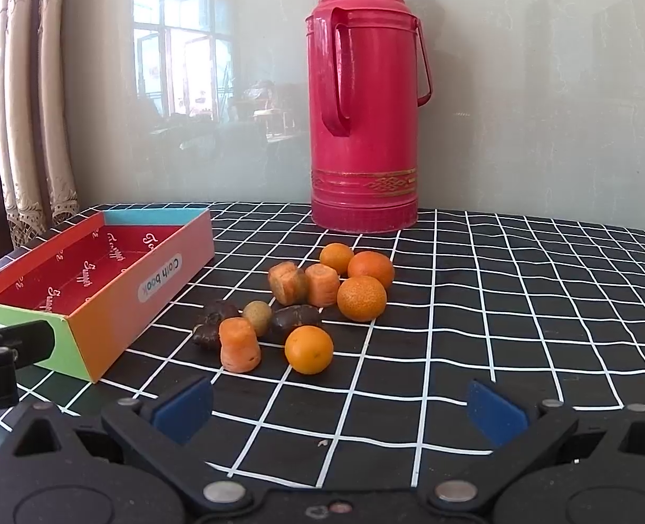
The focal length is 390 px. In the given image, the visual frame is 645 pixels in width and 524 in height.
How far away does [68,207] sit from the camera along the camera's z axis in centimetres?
70.3

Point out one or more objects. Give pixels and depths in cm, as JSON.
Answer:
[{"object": "tall red thermos", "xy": [367, 103], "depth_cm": 42.4}, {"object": "shallow cardboard box", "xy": [103, 319], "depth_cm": 24.9}]

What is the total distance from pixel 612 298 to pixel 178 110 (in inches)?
27.88

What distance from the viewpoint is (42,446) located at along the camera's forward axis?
6.7 centimetres

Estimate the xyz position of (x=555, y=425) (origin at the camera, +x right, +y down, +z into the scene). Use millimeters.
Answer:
(50, 35, 69)

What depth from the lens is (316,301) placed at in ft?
1.070

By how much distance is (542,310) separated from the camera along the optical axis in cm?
30.2

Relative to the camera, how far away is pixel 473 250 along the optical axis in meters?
0.424

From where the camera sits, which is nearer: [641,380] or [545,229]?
[641,380]

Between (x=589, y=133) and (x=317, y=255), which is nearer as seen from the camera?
(x=317, y=255)

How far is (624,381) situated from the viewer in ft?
0.675

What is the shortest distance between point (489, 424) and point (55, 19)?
926 mm

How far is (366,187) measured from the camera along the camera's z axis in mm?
466

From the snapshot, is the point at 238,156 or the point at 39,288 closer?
the point at 39,288

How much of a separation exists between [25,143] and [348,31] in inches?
25.81

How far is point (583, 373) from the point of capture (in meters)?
0.221

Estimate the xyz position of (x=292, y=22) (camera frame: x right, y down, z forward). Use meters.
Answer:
(-0.051, -0.378, 0.537)

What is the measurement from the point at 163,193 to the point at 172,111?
159 mm
